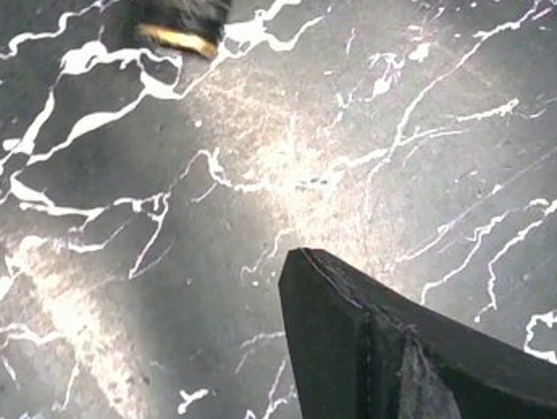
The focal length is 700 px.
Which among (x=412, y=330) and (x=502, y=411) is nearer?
(x=502, y=411)

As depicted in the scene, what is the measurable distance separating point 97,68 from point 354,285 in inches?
8.33

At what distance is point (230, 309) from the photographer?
0.321m

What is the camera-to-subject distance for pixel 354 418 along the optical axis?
0.111m

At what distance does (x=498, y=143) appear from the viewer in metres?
0.335

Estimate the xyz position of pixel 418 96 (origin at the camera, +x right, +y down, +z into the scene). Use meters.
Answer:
(0.059, -0.050, 0.326)

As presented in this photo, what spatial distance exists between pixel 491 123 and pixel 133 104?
6.25 inches

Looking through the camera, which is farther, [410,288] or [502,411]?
[410,288]

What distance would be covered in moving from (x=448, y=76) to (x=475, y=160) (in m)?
0.039

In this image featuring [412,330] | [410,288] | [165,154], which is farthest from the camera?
[410,288]

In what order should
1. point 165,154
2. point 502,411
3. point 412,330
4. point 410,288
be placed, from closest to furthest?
point 502,411 < point 412,330 < point 165,154 < point 410,288

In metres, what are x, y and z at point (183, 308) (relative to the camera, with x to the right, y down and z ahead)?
(-0.044, 0.044, 0.317)

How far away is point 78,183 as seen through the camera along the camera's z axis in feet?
0.988

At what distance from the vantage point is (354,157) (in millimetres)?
324

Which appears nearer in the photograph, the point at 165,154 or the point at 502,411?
the point at 502,411

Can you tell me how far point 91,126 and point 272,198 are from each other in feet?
0.283

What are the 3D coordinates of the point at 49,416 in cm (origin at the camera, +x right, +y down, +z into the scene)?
(-10.5, 9.5, 31.1)

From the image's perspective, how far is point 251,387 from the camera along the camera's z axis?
32.7 cm

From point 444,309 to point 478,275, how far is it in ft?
0.070

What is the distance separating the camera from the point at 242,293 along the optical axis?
321 mm

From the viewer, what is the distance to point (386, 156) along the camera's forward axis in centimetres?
32.6

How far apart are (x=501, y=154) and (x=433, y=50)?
0.055m

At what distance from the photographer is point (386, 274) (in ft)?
1.092
